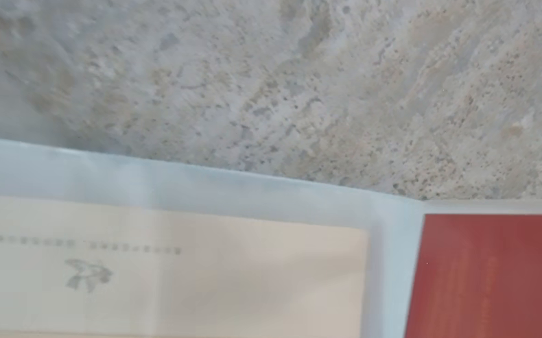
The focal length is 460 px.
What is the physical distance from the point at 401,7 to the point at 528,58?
59 mm

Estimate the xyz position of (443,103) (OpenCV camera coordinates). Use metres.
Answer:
(0.067, -0.023, 0.173)

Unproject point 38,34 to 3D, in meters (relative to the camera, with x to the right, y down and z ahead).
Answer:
(-0.063, -0.034, 0.155)

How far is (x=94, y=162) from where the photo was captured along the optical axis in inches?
5.95

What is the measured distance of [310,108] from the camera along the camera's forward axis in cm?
16.5

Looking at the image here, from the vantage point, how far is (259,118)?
0.530 ft

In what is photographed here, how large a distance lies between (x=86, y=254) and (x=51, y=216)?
0.044 feet

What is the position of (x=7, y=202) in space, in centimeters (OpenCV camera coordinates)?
(-7.2, 1.1, 14.7)

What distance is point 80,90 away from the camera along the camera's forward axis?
0.507ft

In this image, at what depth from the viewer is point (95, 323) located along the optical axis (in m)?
0.146

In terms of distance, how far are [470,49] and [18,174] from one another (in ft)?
0.518

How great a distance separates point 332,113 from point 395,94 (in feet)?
0.085

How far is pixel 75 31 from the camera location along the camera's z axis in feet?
0.514

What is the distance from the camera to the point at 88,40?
0.514 ft

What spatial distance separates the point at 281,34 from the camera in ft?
0.546

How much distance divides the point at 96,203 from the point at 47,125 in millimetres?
24

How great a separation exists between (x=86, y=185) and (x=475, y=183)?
13.5 centimetres

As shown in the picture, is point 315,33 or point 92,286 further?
point 315,33

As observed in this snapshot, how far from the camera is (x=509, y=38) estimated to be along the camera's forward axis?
0.596 feet
